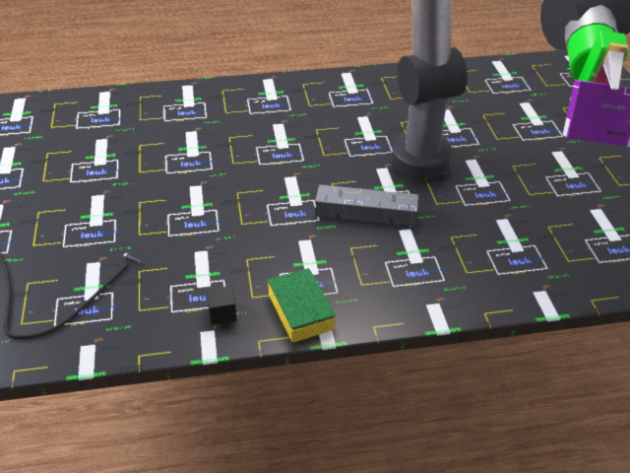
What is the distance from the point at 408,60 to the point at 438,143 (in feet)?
0.596

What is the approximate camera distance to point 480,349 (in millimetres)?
1942

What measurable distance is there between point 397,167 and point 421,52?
23.7 cm

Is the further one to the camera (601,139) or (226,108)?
(226,108)

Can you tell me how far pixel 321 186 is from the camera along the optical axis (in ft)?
4.507

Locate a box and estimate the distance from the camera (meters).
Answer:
(366, 205), 1.336 meters

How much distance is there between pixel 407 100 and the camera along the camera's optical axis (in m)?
1.370

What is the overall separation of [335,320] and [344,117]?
1.845 feet

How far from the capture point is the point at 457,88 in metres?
1.344

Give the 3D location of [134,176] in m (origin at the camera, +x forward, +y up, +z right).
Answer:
(1.448, 0.113, -0.343)

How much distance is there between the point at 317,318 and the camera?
3.751 feet

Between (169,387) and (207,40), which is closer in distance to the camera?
(169,387)

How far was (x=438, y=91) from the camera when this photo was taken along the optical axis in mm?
1333

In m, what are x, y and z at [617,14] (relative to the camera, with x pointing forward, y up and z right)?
(1.047, 0.305, 0.416)

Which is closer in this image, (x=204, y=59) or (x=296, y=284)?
(x=296, y=284)

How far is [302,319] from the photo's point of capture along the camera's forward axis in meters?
1.142

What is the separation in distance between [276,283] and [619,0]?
0.640 metres

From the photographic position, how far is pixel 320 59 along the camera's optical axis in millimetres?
3004
